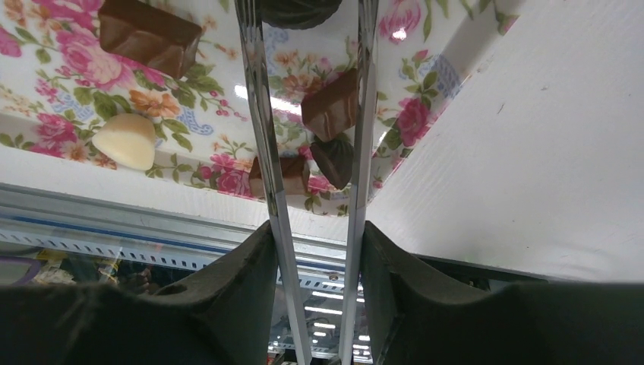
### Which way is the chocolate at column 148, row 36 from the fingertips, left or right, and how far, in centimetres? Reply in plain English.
Lining my fingers up with the chocolate at column 148, row 36 takes a sideways move of 6.8cm to the left.

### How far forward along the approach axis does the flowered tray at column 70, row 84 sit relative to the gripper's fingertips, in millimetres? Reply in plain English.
The flowered tray at column 70, row 84 lies ahead of the gripper tips, along the gripper axis, by 65mm.

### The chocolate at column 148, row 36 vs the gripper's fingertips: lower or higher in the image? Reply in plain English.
The chocolate at column 148, row 36 is higher in the image.

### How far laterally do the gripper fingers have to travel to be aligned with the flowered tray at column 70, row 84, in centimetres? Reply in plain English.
In the left-right direction, the flowered tray at column 70, row 84 is displaced from the claw by 12.9cm to the left.

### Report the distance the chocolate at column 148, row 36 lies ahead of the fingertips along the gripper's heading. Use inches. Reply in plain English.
The axial distance from the jaws to the chocolate at column 148, row 36 is 1.8in.

